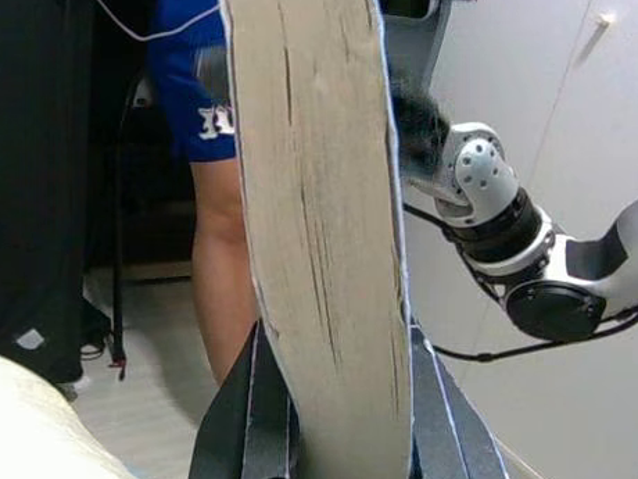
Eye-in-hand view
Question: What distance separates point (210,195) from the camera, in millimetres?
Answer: 964 millimetres

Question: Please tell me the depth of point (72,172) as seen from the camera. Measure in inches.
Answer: 34.3 inches

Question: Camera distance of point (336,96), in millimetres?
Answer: 61 millimetres

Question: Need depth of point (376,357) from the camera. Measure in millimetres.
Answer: 65 millimetres

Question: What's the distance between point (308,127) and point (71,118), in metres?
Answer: 0.890 metres

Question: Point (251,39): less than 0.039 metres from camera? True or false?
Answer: false

